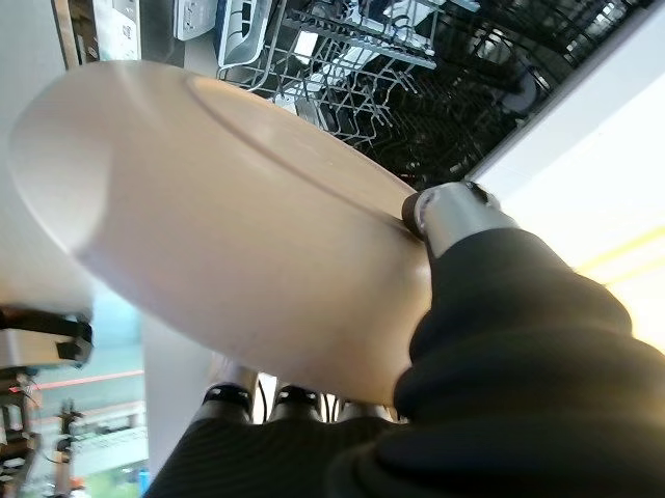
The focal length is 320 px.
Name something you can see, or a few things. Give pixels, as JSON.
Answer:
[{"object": "plate", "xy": [207, 228]}]

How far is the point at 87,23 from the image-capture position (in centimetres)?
30.0
